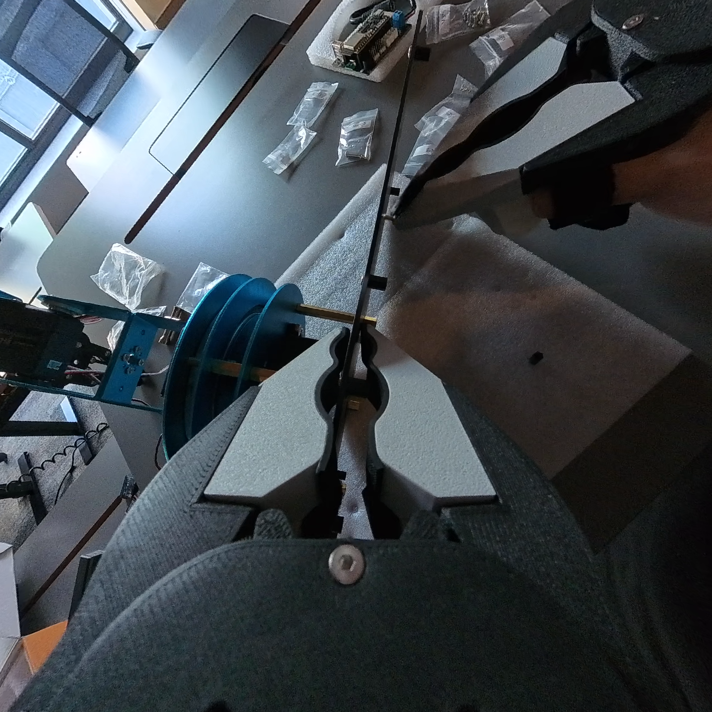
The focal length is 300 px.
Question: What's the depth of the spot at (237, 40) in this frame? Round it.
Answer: 44 cm

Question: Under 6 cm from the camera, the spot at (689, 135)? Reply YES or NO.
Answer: NO

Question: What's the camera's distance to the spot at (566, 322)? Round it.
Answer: 21 cm

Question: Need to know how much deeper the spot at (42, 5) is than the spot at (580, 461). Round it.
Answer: 118 cm

